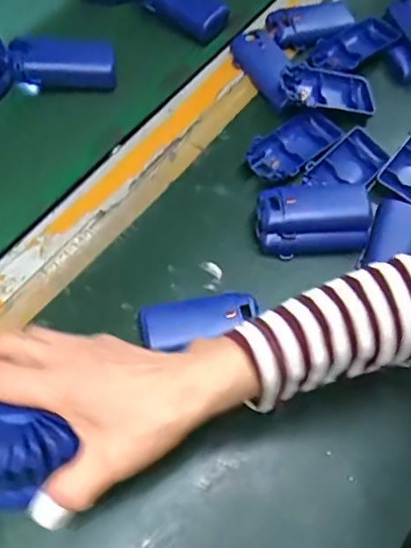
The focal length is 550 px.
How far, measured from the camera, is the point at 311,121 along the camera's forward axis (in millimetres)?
530

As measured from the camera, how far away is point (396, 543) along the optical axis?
0.352 metres

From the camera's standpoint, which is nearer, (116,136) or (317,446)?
(317,446)

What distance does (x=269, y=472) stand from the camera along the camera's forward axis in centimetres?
37.1

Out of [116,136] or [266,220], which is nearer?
[266,220]

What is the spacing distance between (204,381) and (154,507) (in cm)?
12.7

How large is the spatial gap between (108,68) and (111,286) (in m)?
0.225

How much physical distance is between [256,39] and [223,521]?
1.510 ft

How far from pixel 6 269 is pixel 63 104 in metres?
0.210

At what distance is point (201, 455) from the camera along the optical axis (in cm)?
37.4

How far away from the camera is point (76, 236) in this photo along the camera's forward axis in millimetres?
460

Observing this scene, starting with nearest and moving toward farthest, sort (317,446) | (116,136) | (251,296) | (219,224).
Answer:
1. (317,446)
2. (251,296)
3. (219,224)
4. (116,136)

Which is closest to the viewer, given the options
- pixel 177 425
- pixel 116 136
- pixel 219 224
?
pixel 177 425

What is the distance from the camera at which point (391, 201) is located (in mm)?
494

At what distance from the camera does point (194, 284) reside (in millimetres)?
451

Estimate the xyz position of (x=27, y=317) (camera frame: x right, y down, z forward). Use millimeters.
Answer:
(-123, 31, 387)

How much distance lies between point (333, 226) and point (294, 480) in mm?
209

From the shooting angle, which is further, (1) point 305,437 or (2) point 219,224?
(2) point 219,224

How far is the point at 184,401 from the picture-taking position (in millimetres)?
285

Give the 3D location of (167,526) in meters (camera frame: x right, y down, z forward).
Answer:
(-0.026, 0.171, 0.352)

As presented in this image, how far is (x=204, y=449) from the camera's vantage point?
0.376 m

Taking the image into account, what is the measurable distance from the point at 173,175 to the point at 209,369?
0.256 meters

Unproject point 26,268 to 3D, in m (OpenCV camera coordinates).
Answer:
(-0.142, -0.003, 0.449)
